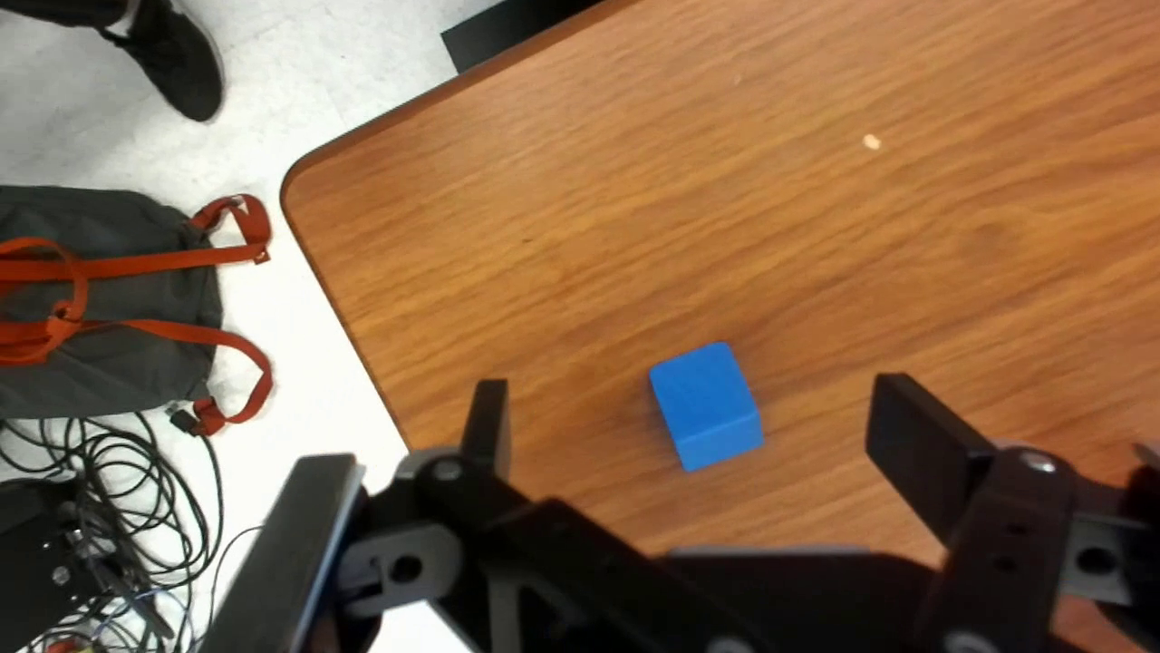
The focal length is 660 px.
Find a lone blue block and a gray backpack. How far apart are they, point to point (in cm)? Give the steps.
Lone blue block: pixel (706, 400), depth ≈ 21.6 cm
Gray backpack: pixel (140, 297), depth ≈ 90.2 cm
Gap in the image plane ≈ 64.0 cm
Depth gap = 90.2 − 21.6 = 68.6 cm
Straight-line distance = √(gap in the image plane² + depth gap²) = √(64.0² + 68.6²) = 93.8 cm
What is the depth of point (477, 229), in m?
0.221
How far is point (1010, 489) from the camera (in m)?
0.105
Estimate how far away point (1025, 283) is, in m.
0.223
